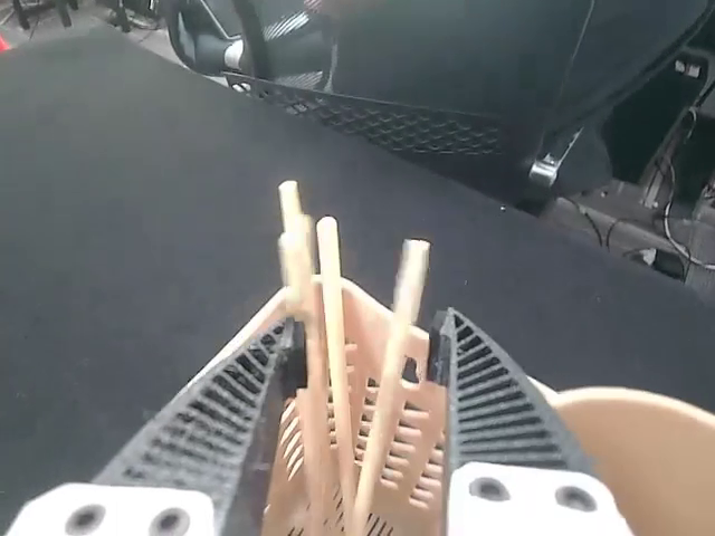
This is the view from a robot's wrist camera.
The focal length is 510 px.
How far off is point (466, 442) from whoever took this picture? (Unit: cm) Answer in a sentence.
The z-distance from the camera to point (466, 442) is 8.7 cm.
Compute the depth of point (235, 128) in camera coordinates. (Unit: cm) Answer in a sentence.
Point (235, 128) has a depth from the camera of 46.6 cm.
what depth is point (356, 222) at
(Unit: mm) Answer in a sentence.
The depth of point (356, 222) is 394 mm.
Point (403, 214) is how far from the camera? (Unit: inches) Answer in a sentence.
Point (403, 214) has a depth from the camera of 15.9 in.
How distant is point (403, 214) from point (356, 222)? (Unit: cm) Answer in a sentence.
Taking depth into account, point (356, 222) and point (403, 214) are 3.9 cm apart.
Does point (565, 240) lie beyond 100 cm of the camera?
No
